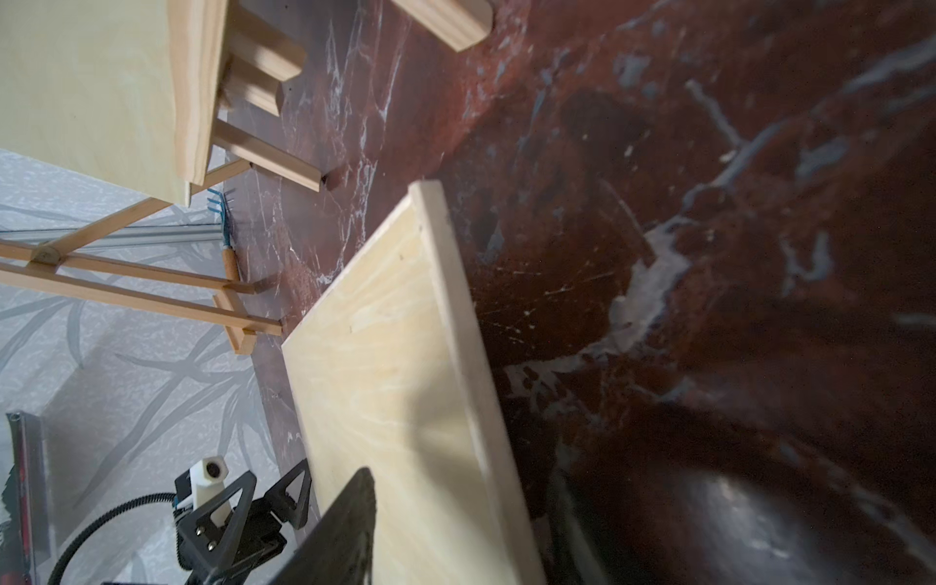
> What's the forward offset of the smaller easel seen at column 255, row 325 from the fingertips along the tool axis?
It's 31.9 centimeters.
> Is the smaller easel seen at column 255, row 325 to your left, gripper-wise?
Yep.
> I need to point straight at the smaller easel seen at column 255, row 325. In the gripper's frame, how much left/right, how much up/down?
Move the gripper 28.0 centimeters to the left and 14.8 centimeters down.
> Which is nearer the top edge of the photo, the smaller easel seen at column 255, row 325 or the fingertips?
The smaller easel seen at column 255, row 325 is nearer the top of the photo than the fingertips.
